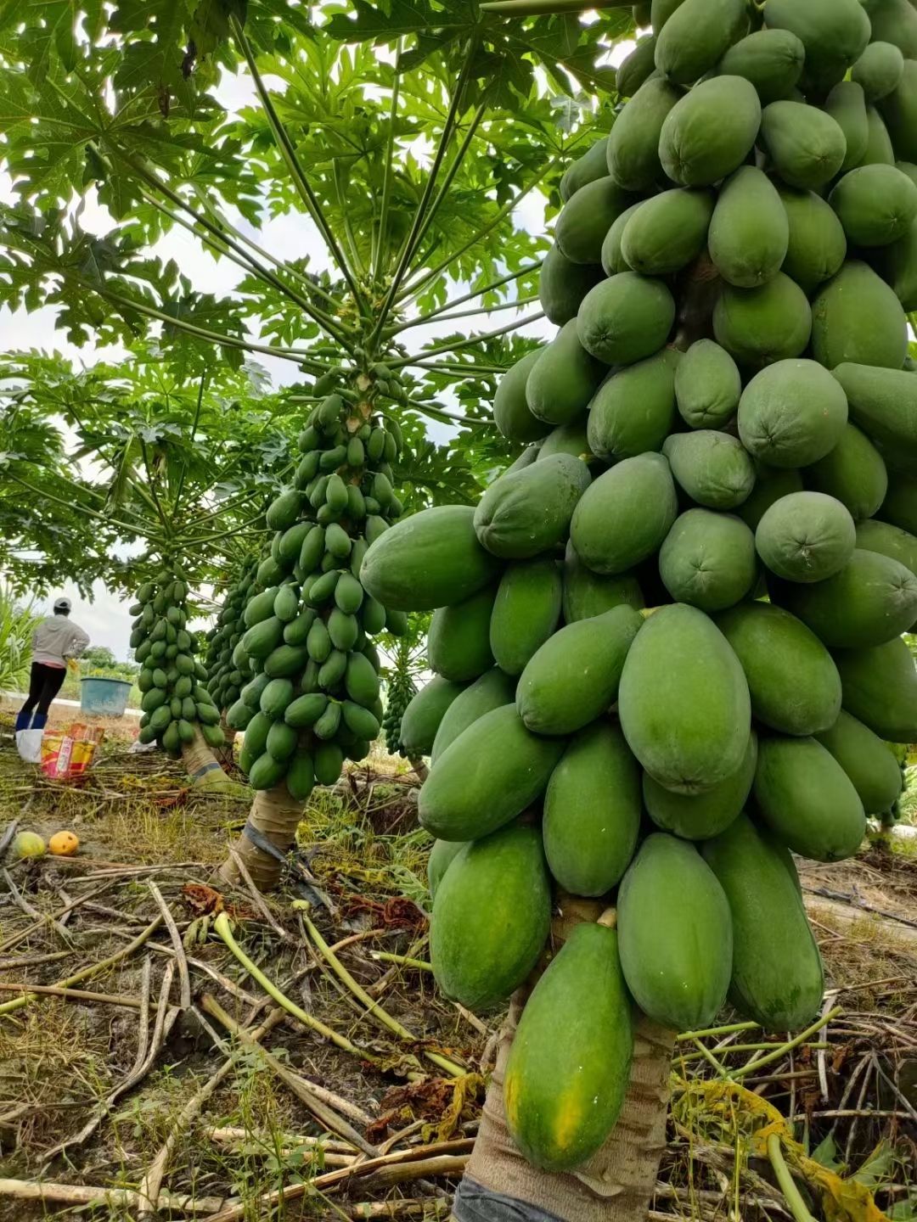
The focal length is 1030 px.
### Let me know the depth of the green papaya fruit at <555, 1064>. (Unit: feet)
around 3.5 ft

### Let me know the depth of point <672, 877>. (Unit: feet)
around 3.6 ft

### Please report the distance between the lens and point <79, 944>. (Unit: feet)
around 7.5 ft

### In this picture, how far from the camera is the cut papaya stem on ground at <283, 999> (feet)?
around 6.6 ft

